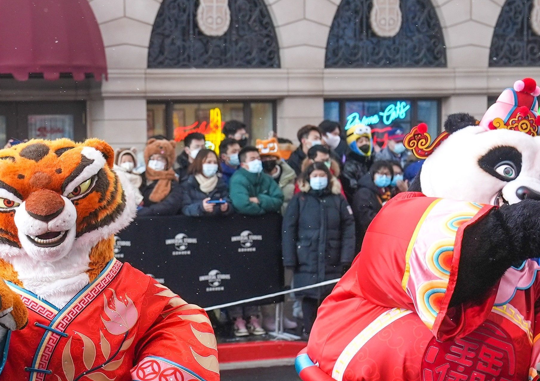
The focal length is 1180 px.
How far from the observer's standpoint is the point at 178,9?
15692 millimetres

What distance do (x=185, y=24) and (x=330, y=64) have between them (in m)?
2.17

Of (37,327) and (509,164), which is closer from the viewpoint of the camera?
(37,327)

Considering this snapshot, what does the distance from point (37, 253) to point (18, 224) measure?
10cm

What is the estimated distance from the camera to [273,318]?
36.2 ft

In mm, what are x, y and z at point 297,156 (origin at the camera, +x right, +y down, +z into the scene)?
(268, -327, 11698)

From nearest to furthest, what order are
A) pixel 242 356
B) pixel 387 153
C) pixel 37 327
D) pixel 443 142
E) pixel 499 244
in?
pixel 37 327
pixel 499 244
pixel 443 142
pixel 242 356
pixel 387 153

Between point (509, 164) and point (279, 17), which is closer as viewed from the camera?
point (509, 164)

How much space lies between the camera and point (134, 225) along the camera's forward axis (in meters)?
10.2

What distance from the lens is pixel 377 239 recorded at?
14.6 feet

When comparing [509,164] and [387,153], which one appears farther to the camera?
[387,153]

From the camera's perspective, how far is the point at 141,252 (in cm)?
1019

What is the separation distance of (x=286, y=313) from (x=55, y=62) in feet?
15.8

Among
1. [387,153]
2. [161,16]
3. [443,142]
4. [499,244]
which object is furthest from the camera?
[161,16]

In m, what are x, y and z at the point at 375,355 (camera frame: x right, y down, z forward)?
(0.39, 0.61, 4.35)

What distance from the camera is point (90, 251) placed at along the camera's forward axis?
3512 millimetres

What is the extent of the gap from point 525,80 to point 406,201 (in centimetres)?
68

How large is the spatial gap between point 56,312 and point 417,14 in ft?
46.6

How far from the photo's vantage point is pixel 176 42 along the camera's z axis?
15.8 metres

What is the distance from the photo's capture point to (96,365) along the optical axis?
3.36 m

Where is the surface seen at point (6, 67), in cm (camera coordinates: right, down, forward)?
(-316, -147, 1407)

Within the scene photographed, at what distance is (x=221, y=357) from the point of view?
396 inches

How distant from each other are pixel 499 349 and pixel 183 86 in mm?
11752
